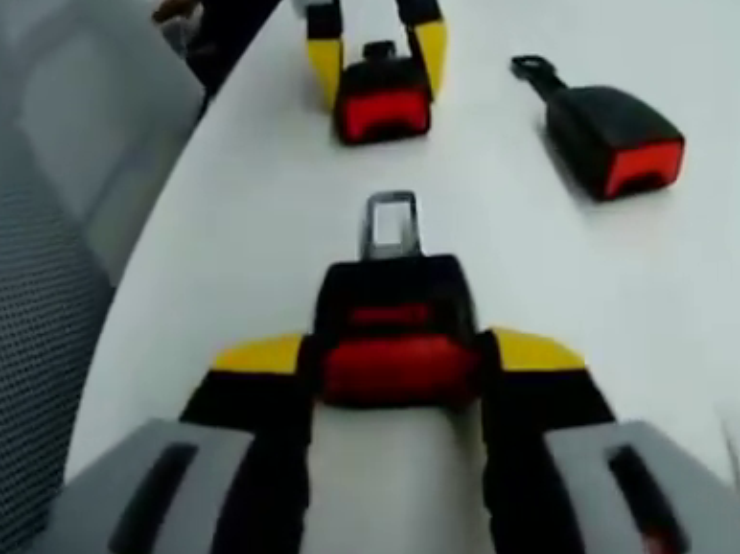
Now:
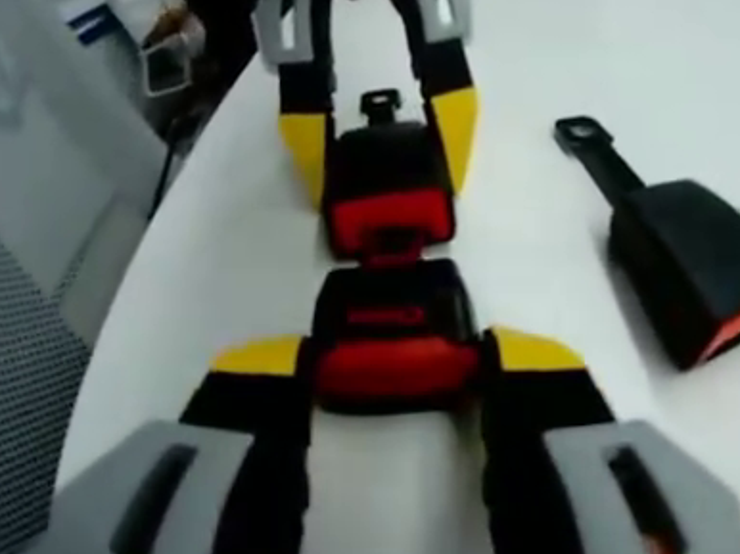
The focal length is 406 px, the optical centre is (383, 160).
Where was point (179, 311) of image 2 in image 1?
[222, 185]
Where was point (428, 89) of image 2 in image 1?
[412, 24]
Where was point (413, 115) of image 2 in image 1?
[401, 53]
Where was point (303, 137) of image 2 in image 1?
[324, 56]
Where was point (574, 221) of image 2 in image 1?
[521, 121]
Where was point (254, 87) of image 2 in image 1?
[267, 44]
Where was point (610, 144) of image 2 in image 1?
[553, 73]
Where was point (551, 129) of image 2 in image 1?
[508, 63]
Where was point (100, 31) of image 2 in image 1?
hidden
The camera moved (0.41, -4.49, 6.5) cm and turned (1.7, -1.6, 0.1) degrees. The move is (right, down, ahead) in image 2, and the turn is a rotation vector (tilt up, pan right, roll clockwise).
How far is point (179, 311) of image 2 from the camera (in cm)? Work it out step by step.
In image 1: (222, 185)
Lens distortion: too large to triangulate
Estimated depth ~ 15.0 cm
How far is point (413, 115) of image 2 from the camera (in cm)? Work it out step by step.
In image 1: (401, 53)
Lens distortion: small
With the camera's turn undone = (401, 53) rotated by (-1.7, 1.6, -0.1) degrees = (412, 66)
Disparity in y = 66 - 115 = -49 px
Pixels from centre = 66 - 160 = -94 px
Depth = (focal length * move down - pixels from centre * move ahead) / disparity = (406 * (-4.49) - (-94) * 6.5) / (-49) = (-1822.94 - (-611)) / (-49) = -1211.94 / (-49) = 24.7 cm
